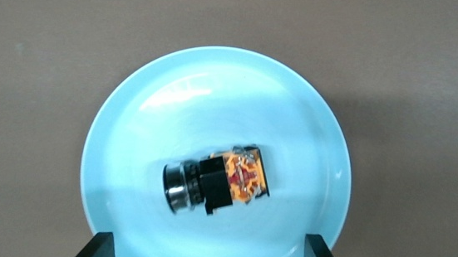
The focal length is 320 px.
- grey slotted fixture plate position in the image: grey slotted fixture plate not found
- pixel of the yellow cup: not in this picture
- the plate at (293, 118) fingertip range: 10.9 centimetres
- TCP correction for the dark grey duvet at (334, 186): not in view
